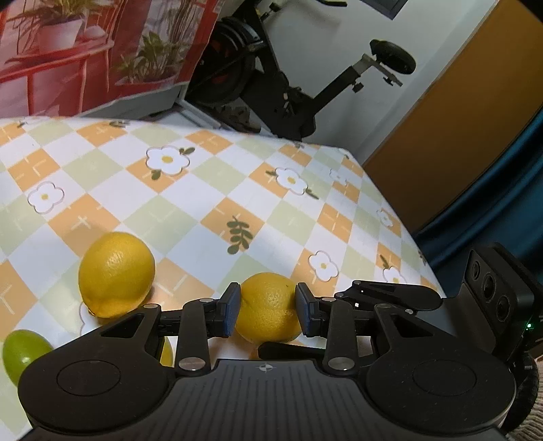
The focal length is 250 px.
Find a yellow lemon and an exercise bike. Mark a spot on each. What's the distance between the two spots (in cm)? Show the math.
Yellow lemon: at (268, 299), depth ≈ 15.5 cm
Exercise bike: at (272, 85), depth ≈ 101.2 cm
Difference across the image ≈ 69.0 cm
Depth difference = 101.2 - 15.5 = 85.7 cm
Straight-line distance = sqrt(difference across the image^2 + depth difference^2) = sqrt(69.0^2 + 85.7^2) = 110.0 cm
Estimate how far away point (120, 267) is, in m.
0.142
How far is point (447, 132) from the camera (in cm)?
58.4
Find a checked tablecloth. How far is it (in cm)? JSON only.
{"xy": [210, 176], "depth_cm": 30.2}
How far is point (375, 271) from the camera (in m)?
0.333
